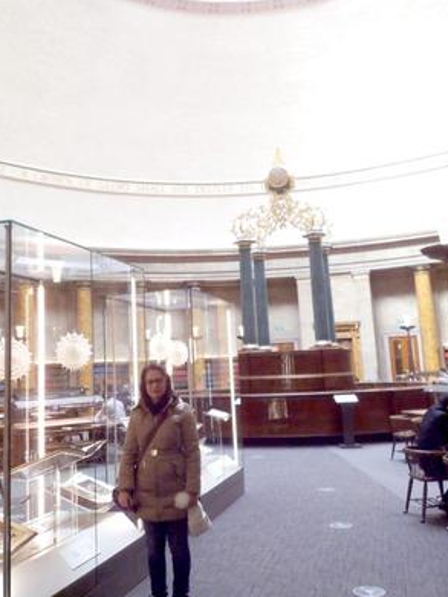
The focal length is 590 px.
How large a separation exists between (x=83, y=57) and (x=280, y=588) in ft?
51.6

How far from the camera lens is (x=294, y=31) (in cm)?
1698

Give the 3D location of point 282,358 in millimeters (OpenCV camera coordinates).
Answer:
(1264, 1307, 12998)

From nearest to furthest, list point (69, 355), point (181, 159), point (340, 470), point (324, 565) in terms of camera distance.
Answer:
1. point (324, 565)
2. point (69, 355)
3. point (340, 470)
4. point (181, 159)

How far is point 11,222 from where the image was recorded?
334 centimetres

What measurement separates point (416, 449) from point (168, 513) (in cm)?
344

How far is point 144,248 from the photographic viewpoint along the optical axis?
19740mm

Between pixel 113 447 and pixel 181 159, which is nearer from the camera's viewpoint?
pixel 113 447

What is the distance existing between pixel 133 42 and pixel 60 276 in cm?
1291

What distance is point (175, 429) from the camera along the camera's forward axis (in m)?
3.96

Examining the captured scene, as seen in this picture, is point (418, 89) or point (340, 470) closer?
point (340, 470)

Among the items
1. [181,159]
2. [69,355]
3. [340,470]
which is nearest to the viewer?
[69,355]

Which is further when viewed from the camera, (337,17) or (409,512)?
(337,17)

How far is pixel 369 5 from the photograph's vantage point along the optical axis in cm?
1596

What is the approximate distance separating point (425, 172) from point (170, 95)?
8.82 m

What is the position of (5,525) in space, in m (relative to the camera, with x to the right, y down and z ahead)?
(-1.21, 1.25, 3.28)

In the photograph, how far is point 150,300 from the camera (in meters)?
7.65

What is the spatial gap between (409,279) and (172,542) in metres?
18.9

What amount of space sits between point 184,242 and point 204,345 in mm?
12271

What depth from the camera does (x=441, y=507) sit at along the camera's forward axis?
21.4ft

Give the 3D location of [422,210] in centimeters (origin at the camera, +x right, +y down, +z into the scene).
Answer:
(673, -300, 2002)

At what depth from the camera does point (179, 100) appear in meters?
18.5

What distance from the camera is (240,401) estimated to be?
12.8m
